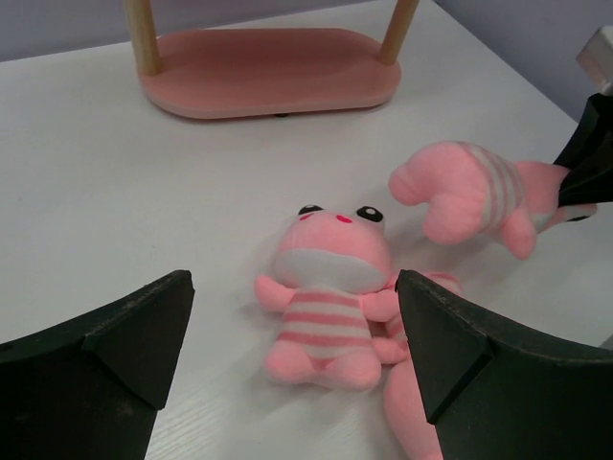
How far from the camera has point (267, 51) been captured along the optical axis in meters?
0.559

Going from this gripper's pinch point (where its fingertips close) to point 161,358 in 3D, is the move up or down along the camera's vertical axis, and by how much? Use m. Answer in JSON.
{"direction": "down", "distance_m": 0.023}

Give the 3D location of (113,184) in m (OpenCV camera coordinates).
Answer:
(-0.227, -0.059, 0.431)

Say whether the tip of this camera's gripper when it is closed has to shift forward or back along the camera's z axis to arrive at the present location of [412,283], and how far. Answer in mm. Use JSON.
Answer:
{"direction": "back", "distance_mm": 21}

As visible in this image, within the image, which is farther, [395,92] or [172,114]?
[395,92]

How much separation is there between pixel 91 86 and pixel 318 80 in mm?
314

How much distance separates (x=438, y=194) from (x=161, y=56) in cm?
42.7

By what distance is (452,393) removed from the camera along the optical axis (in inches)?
3.70

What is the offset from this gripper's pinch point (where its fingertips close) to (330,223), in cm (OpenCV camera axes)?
(2.6, -2.7, 19.9)

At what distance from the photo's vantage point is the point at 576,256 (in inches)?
19.23

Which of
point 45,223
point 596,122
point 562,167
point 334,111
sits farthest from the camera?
point 334,111

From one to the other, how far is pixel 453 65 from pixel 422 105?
0.149 meters

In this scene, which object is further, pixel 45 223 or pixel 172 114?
pixel 172 114

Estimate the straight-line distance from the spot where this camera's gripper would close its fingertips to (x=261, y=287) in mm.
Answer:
206

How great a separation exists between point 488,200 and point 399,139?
0.274 m

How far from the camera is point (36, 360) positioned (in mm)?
65

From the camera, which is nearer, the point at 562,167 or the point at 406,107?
the point at 562,167

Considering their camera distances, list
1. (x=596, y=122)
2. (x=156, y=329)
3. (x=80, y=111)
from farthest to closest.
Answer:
(x=80, y=111)
(x=596, y=122)
(x=156, y=329)

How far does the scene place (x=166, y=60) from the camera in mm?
511

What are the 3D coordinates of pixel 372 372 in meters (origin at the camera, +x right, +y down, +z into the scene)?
(0.050, 0.110, 0.299)

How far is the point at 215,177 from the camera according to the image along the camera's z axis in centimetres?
46.0

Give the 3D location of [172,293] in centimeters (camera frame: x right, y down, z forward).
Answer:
(-4.6, 2.0, 12.7)

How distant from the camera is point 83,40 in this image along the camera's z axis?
1.795ft

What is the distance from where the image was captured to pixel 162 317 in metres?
0.118

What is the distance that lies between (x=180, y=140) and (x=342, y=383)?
357 millimetres

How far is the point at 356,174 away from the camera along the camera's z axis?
0.499 metres

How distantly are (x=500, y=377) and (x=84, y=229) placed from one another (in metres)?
0.429
